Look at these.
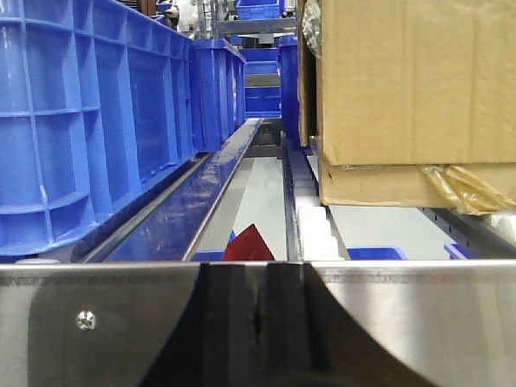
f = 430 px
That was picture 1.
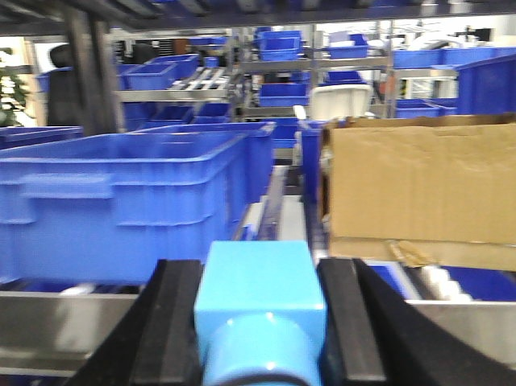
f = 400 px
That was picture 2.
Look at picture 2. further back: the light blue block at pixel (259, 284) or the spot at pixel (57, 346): The spot at pixel (57, 346)
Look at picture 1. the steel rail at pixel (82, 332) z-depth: 19.1 centimeters
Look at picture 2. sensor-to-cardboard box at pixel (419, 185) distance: 52.1 centimeters
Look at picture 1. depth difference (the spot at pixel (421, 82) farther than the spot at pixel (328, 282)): 12.7 centimeters
